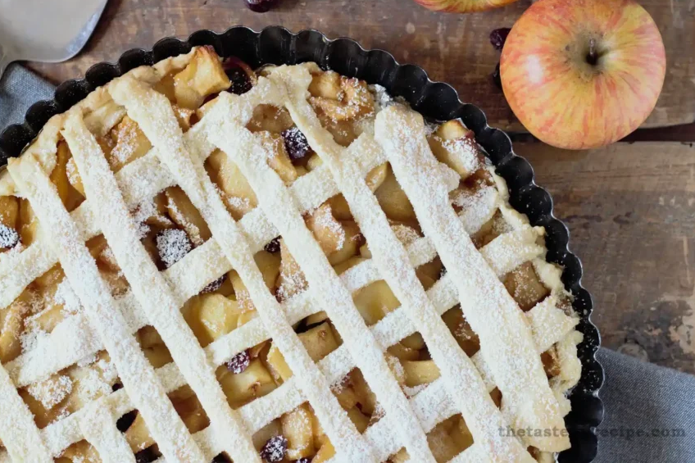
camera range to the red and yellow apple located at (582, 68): 0.457 m
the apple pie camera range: 0.435 m
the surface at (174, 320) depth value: 0.434 m
